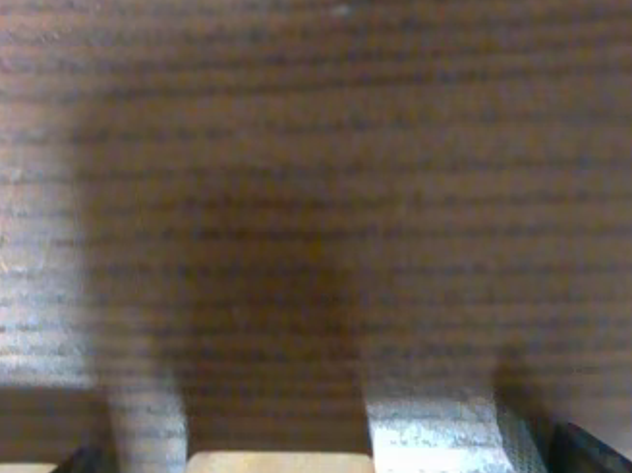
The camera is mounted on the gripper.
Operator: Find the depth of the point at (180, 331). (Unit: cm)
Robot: Estimated at 9.2 cm.
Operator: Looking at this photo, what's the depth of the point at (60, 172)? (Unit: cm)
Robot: I'd say 8.7 cm.
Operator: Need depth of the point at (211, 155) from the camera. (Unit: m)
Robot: About 0.085 m.
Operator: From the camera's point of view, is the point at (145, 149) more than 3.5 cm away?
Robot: yes
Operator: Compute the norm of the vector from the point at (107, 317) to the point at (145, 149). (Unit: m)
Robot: My estimate is 0.026 m.
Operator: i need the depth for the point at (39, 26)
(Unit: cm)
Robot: Roughly 8.2 cm from the viewpoint.
